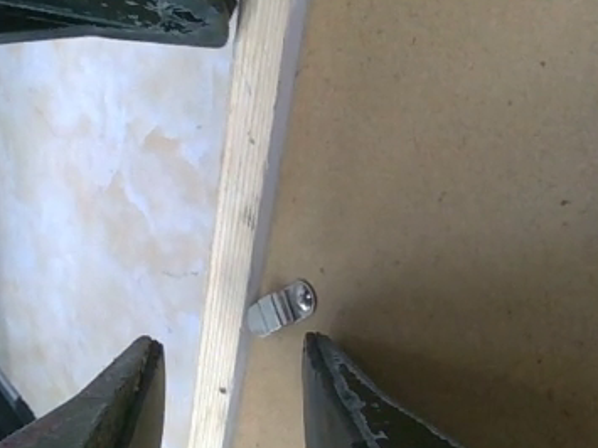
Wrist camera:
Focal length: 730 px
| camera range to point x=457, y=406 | 0.13 metres. |
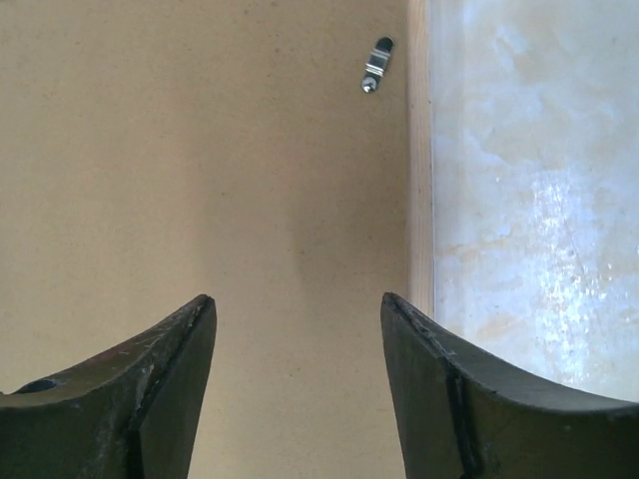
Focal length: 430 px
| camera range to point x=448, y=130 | 0.20 metres. |
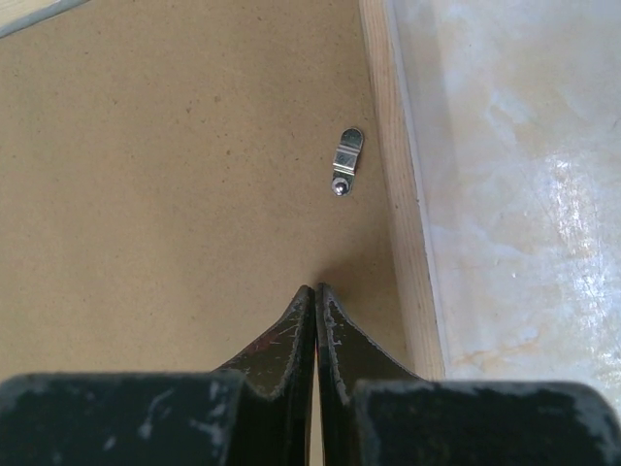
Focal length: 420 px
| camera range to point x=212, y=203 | 0.17 metres. |
